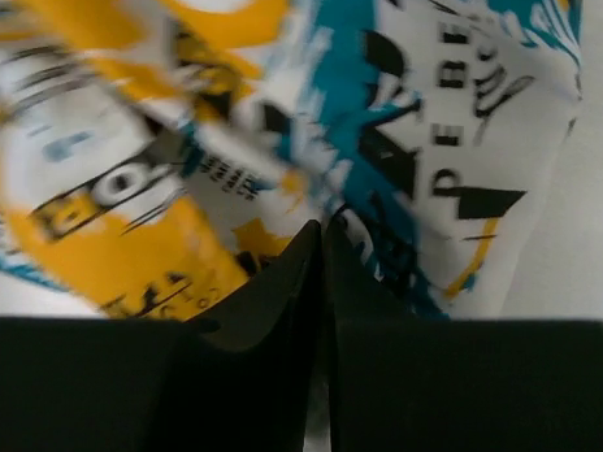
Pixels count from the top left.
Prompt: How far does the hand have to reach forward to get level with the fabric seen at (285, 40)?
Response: ~2.3 centimetres.

